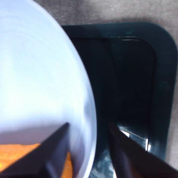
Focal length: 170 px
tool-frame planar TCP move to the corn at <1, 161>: 6.8 centimetres left, 3.0 centimetres down.
